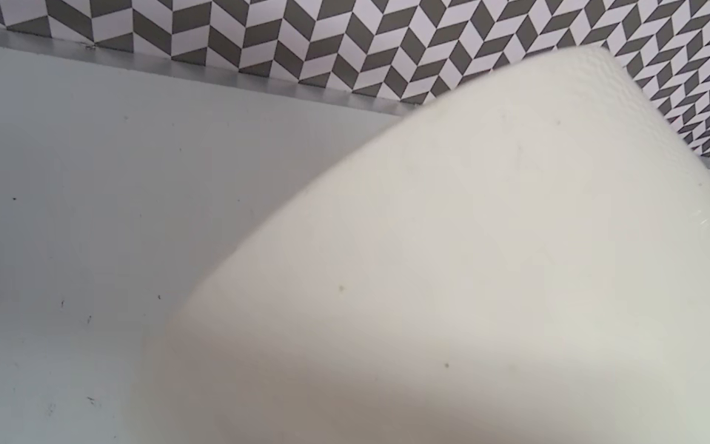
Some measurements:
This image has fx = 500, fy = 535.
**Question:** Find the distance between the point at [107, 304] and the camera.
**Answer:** 310 mm.

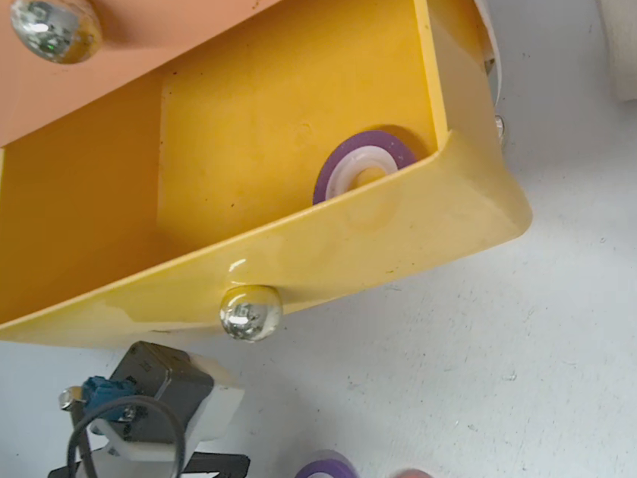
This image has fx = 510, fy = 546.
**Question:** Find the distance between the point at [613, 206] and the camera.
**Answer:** 257 mm.

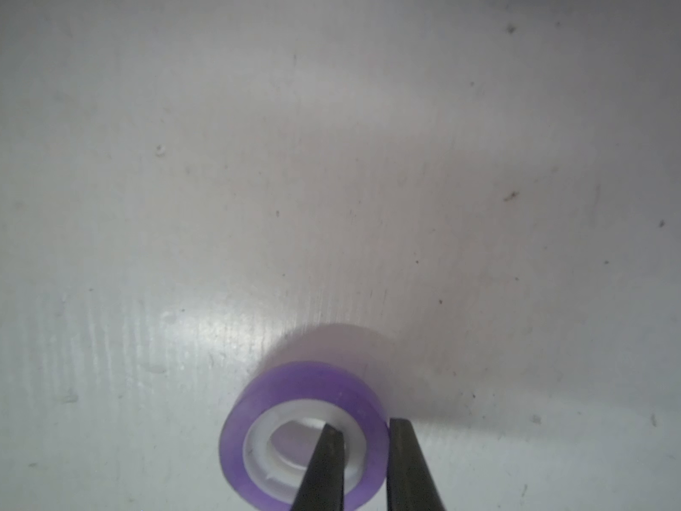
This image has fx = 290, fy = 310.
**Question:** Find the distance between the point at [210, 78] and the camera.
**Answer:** 81 mm.

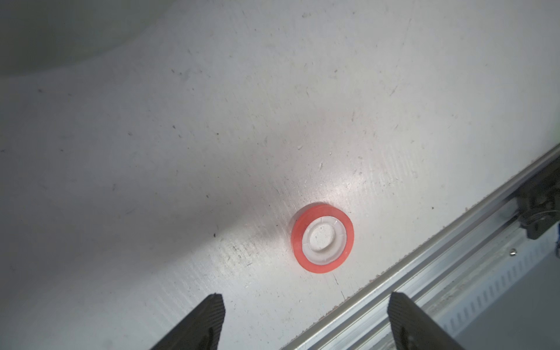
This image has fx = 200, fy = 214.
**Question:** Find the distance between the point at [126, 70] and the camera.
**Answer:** 114 mm.

